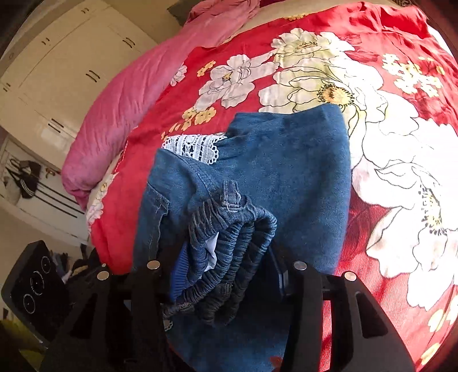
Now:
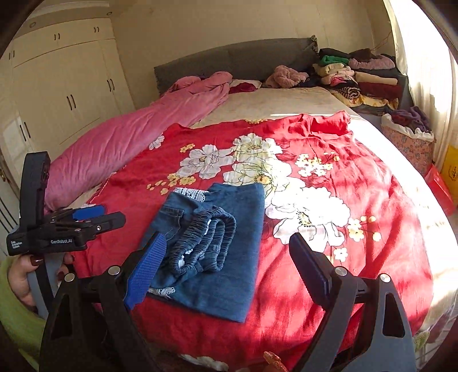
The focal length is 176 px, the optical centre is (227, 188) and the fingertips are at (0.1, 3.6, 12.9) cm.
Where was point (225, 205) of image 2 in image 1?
[261, 167]
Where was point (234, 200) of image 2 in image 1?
[278, 153]
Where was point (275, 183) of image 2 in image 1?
[361, 103]
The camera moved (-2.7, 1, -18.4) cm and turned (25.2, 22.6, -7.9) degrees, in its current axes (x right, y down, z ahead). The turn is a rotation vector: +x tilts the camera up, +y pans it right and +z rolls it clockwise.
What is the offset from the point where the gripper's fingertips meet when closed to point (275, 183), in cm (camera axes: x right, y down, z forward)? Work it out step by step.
Match in image 1: (361, 103)
Lens distortion: too large to triangulate
Depth ≈ 36.1 cm
Right of the camera ≈ 10.1 cm
Down from the camera ≈ -1.1 cm
From the fingertips = (right, down, depth) - fingertips = (10.1, -1.1, 36.1) - (0.1, 3.6, 12.9) = (10.0, -4.7, 23.2) cm
If I closed now, would that point be between the fingertips? no
